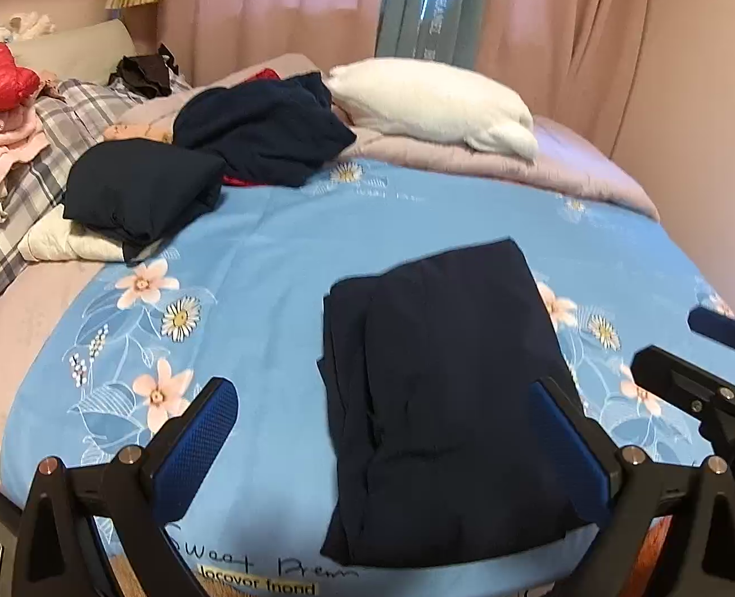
**Question:** Checking: how far is the spot at pixel [117, 302] from the spot at pixel [618, 231]? (Unit: cm) No need to be exact.
**Answer:** I'd say 103 centimeters.

**Question:** The spot at pixel [162, 381] from the spot at pixel [211, 310], distance? (Unit: cm) No need to be exact.
**Answer:** Approximately 12 centimeters.

**Question:** Going by depth from the camera, is the spot at pixel [262, 181] the nearer one relative to the spot at pixel [162, 381]?
**Answer:** No.

**Question:** checking depth order, the spot at pixel [211, 310] or the spot at pixel [298, 191] nearer the camera?
**Answer:** The spot at pixel [211, 310] is closest.

**Question:** What's the camera's distance to the spot at pixel [618, 231]? (Unit: cm) No need to be exact.
**Answer:** 69 centimeters, roughly.

